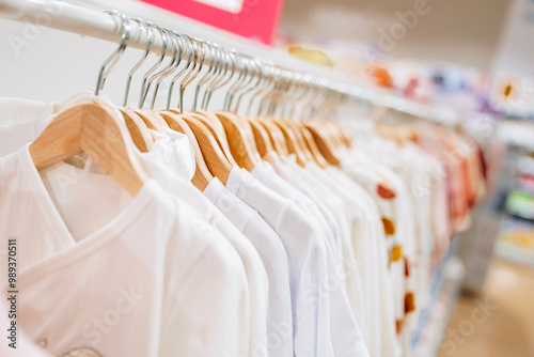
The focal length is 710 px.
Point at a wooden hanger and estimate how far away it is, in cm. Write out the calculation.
Location: (91, 141)
Endpoints: (46, 127), (147, 177)
Size in pixels = sqrt((147 - 46)^2 + (177 - 127)^2) = 113 px
Actual size: about 13.8 cm
Distance from the camera = focal length * actual size / size in pixels = 710 * 13.8 / 113 = 86.7 cm
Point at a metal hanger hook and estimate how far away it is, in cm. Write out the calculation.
Location: (116, 52)
Endpoints: (97, 94), (126, 17)
Size in pixels = sqrt((126 - 97)^2 + (94 - 17)^2) = 82 px
Actual size: about 11.4 cm
Distance from the camera = focal length * actual size / size in pixels = 710 * 11.4 / 82 = 98.7 cm
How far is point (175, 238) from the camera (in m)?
0.83
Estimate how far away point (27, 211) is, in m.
0.89
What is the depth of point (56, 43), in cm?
116.8
